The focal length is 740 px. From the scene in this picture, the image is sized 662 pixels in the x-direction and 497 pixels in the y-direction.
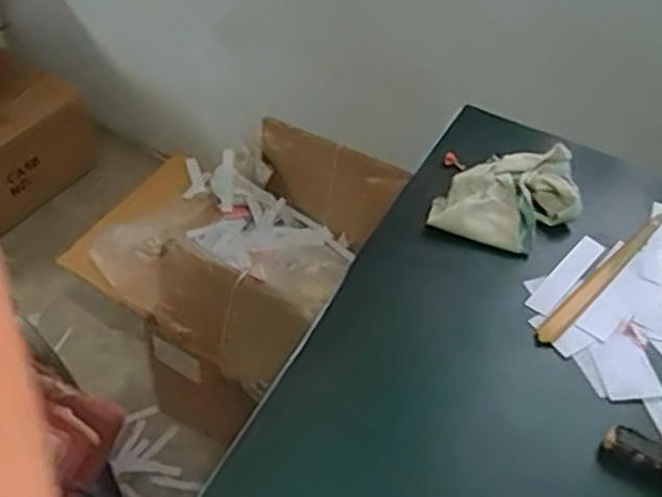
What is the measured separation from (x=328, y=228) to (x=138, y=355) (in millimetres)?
414

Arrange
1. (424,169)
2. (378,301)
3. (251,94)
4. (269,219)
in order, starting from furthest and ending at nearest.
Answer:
(251,94) → (269,219) → (424,169) → (378,301)

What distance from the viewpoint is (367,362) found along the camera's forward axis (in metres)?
0.561

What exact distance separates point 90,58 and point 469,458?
143.3 centimetres

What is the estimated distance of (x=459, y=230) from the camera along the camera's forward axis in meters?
0.662

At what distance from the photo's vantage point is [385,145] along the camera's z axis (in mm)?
1406

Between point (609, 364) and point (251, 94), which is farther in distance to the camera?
point (251, 94)

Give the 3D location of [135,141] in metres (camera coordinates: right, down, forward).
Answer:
(-0.445, -0.245, 1.711)

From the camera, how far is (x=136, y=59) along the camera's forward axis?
1640 mm

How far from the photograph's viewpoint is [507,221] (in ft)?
2.146

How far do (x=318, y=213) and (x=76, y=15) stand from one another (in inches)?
30.38

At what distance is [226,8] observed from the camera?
59.15 inches

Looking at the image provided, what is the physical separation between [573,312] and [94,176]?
1340mm

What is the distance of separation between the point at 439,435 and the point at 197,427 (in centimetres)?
81.8

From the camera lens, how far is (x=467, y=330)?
0.587 metres

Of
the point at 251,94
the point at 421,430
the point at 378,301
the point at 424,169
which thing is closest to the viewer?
the point at 421,430

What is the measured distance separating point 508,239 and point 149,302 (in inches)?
24.05

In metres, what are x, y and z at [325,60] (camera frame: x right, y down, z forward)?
(-0.011, -0.367, 1.450)

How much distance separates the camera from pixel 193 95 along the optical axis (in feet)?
5.310

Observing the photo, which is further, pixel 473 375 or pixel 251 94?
pixel 251 94

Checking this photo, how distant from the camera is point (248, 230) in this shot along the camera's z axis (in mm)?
1276

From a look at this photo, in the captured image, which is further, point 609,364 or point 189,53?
point 189,53

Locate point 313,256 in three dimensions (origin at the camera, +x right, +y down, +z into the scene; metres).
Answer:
(-0.028, 0.013, 1.231)
